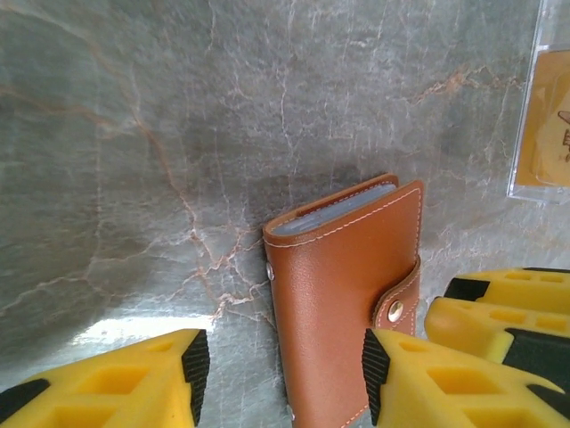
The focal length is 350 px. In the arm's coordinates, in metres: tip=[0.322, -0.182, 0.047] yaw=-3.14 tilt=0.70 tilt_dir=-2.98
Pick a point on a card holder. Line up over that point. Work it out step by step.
Card holder: pixel (343, 269)
Spot straight below the gripper: (218, 289)
Offset right in the image ≈ 0.040 m
Offset up in the image ≈ 0.001 m
Image right, in the arm's axes = (cos(yaw), sin(yaw)) = (cos(-3.14), sin(-3.14)) = (-1.000, -0.002)
Image up, in the arm's axes = (-sin(yaw), cos(yaw)) = (0.002, -1.000)
Move = offset right * image right + offset up * image up = 0.040 * (-1.000, -0.002) + 0.001 * (0.002, -1.000) = (-0.040, -0.001) m
New position = tip + move = (0.322, -0.182) + (-0.040, -0.001) = (0.282, -0.183) m
Length of the move = sqrt((-0.040)^2 + (-0.001)^2) = 0.040 m
Already lined up (within 0.02 m)? 0.040 >= 0.02, so no
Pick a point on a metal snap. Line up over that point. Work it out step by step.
Metal snap: pixel (396, 308)
Spot straight below the gripper: (218, 289)
Offset right in the image ≈ 0.068 m
Offset up in the image ≈ -0.024 m
Image right, in the arm's axes = (cos(yaw), sin(yaw)) = (cos(-3.14), sin(-3.14)) = (-1.000, -0.002)
Image up, in the arm's axes = (-sin(yaw), cos(yaw)) = (0.002, -1.000)
Move = offset right * image right + offset up * image up = 0.068 * (-1.000, -0.002) + (-0.024) * (0.002, -1.000) = (-0.068, 0.024) m
New position = tip + move = (0.322, -0.182) + (-0.068, 0.024) = (0.254, -0.158) m
Length of the move = sqrt((-0.068)^2 + 0.024^2) = 0.072 m
Already lined up (within 0.02 m)? 0.072 >= 0.02, so no
